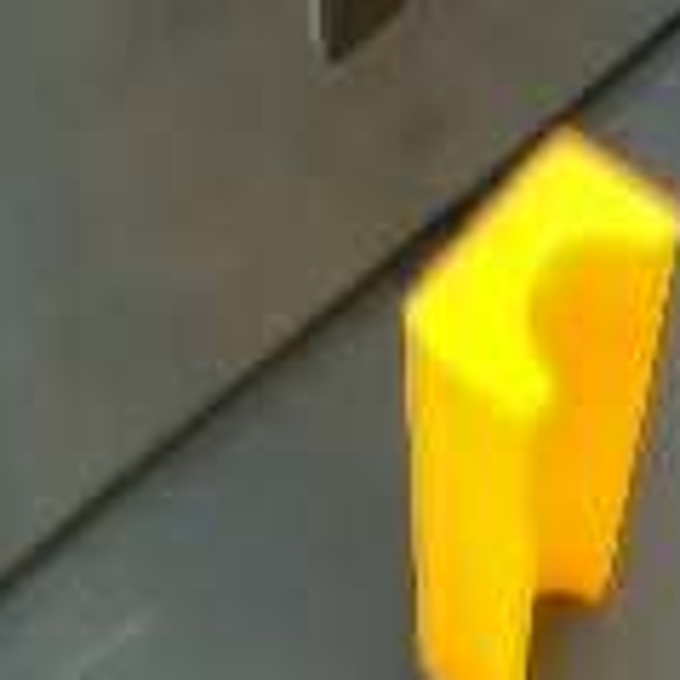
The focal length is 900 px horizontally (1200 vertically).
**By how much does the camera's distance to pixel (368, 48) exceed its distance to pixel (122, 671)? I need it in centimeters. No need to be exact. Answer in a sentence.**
It's 5 cm farther away.

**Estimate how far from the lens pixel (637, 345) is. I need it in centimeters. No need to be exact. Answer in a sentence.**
The depth is 17 cm.

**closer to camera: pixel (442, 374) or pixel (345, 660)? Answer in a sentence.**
The closer one is pixel (442, 374).

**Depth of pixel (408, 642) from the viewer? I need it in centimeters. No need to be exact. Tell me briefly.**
23 cm.

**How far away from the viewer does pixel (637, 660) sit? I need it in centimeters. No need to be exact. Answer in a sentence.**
The depth is 22 cm.

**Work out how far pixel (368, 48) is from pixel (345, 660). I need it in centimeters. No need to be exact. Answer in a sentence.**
That's roughly 14 cm.

